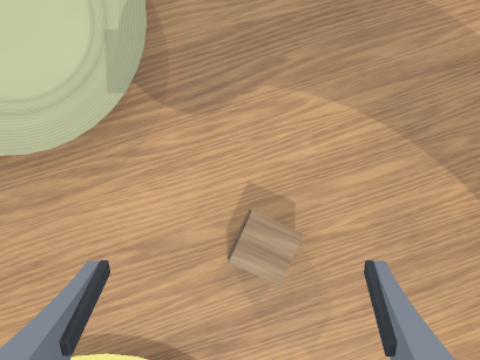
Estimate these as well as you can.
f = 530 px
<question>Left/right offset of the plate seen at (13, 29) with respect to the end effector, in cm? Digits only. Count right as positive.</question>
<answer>-13.5</answer>
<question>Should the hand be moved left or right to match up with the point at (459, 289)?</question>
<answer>right</answer>
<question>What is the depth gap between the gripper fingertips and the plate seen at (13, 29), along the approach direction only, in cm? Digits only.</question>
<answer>18.4</answer>
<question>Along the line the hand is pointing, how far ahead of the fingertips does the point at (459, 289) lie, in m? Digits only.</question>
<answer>0.142</answer>
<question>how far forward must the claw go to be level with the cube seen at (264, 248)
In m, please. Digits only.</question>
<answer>0.118</answer>
